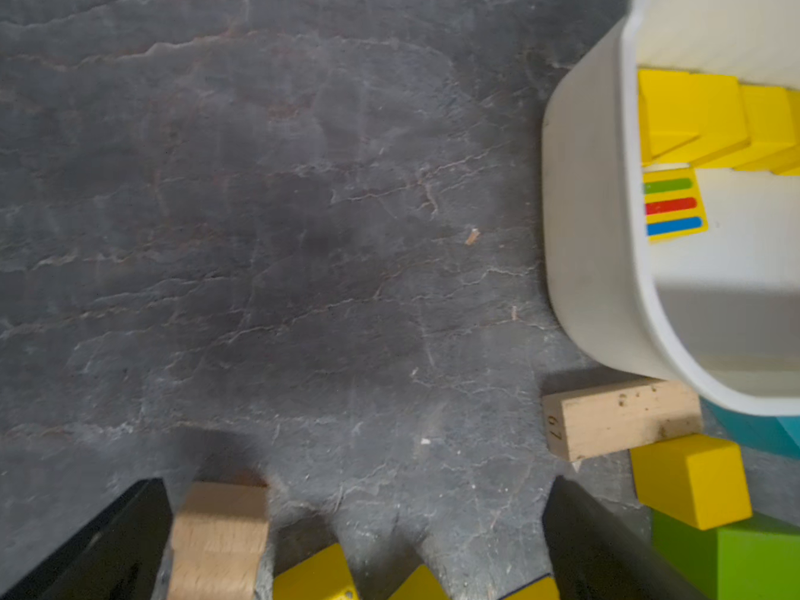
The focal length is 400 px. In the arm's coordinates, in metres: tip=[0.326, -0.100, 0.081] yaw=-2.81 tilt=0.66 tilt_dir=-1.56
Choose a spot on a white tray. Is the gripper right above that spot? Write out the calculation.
White tray: at (590, 241)
Spot straight below the gripper: (313, 438)
Error right in the picture ≈ 0.102 m
Error up in the picture ≈ 0.072 m
Picture right, in the arm's axes = (cos(yaw), sin(yaw)) = (cos(-2.81), sin(-2.81)) = (-0.946, -0.326)
Picture up, in the arm's axes = (-sin(yaw), cos(yaw)) = (0.326, -0.946)
Move = error right * picture right + error up * picture up = 0.102 * (-0.946, -0.326) + 0.072 * (0.326, -0.946) = (-0.073, -0.101) m
Goal = tip + move = (0.326, -0.100) + (-0.073, -0.101) = (0.253, -0.201) m
Length of the move = sqrt((-0.073)^2 + (-0.101)^2) = 0.125 m
Lined up (within 0.02 m)? 0.125 >= 0.02, so no
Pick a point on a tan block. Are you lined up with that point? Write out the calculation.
Tan block: at (219, 550)
Spot straight below the gripper: (313, 438)
Error right in the picture ≈ -0.033 m
Error up in the picture ≈ -0.025 m
Picture right, in the arm's axes = (cos(yaw), sin(yaw)) = (cos(-2.81), sin(-2.81)) = (-0.946, -0.326)
Picture up, in the arm's axes = (-sin(yaw), cos(yaw)) = (0.326, -0.946)
Move = error right * picture right + error up * picture up = -0.033 * (-0.946, -0.326) + (-0.025) * (0.326, -0.946) = (0.023, 0.034) m
Goal = tip + move = (0.326, -0.100) + (0.023, 0.034) = (0.349, -0.066) m
Length of the move = sqrt(0.023^2 + 0.034^2) = 0.041 m
Lined up (within 0.02 m)? 0.041 >= 0.02, so no
